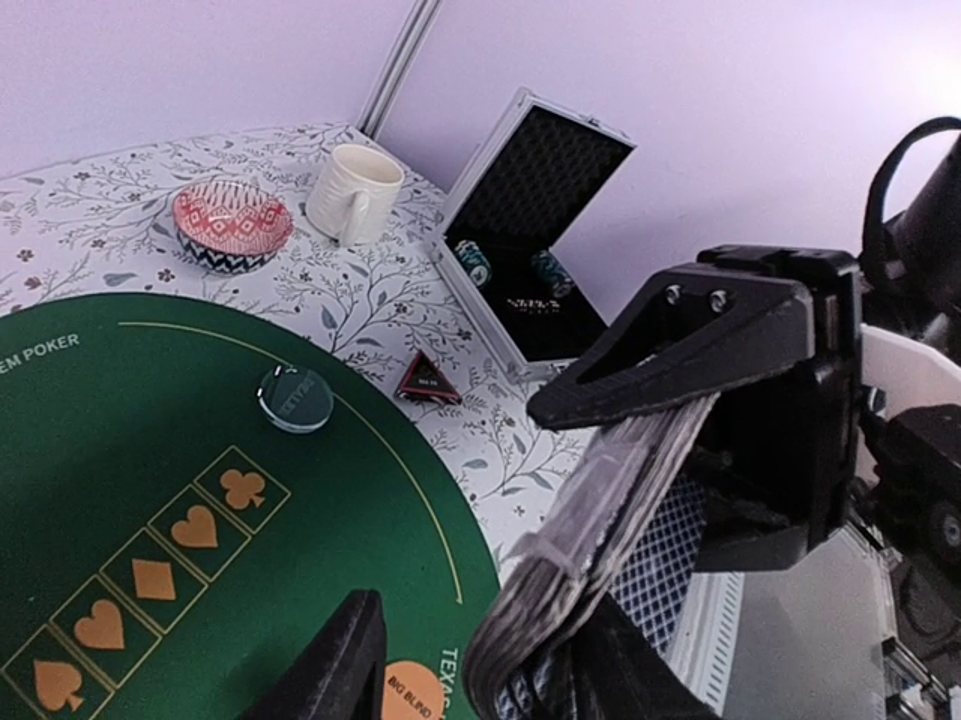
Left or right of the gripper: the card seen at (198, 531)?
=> Left
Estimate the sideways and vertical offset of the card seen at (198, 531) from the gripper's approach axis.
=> Left by 175 mm / down by 133 mm
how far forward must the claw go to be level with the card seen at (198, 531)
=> Roughly 139 mm
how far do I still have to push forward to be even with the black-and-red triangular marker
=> Roughly 346 mm
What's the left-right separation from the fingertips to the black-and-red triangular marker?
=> Left by 48 mm
